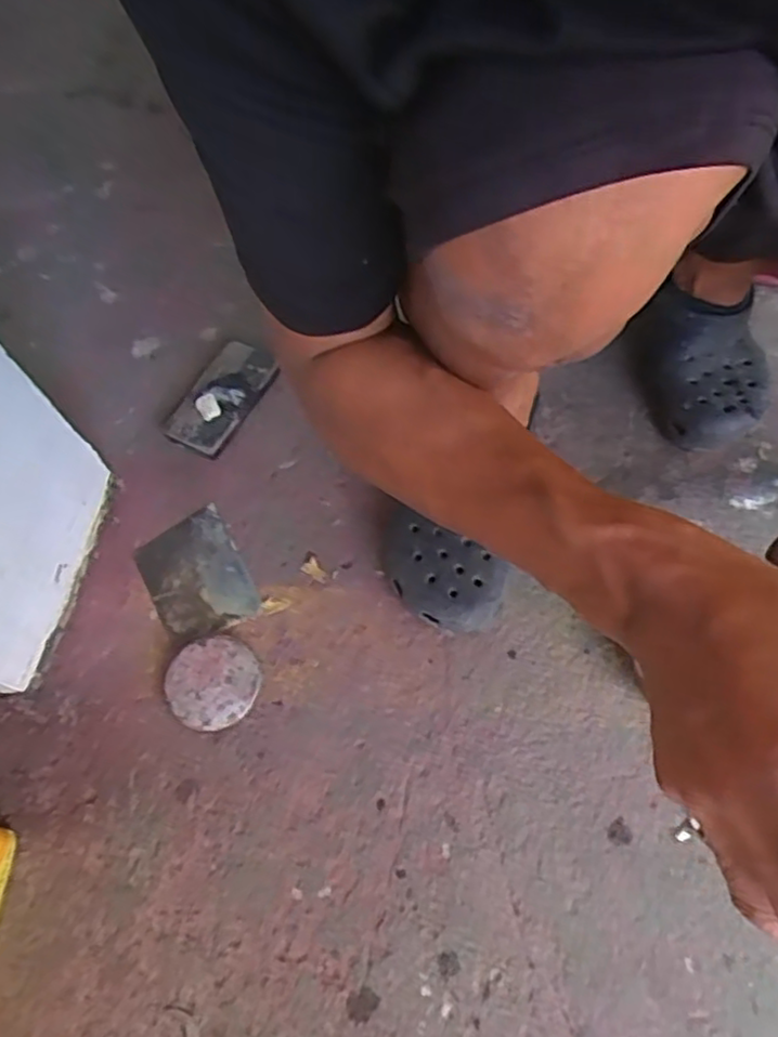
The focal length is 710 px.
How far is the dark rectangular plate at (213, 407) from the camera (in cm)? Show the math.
Opposite edges: (259, 348), (184, 447)
Real size ≈ 12.4 cm
Size in pixels = √((259 − 184)² + (447 − 348)²) = 124 px
Depth = focal length × real size ÷ size in pixels = 710 × 12.4 ÷ 124 = 71.0 cm
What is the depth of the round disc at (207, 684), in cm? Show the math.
Opposite edges: (163, 685), (261, 685)
Real size ≈ 8.2 cm
Size in pixels = 261 − 163 = 98 px
Depth = focal length × real size ÷ size in pixels = 710 × 8.2 ÷ 98 = 59.4 cm
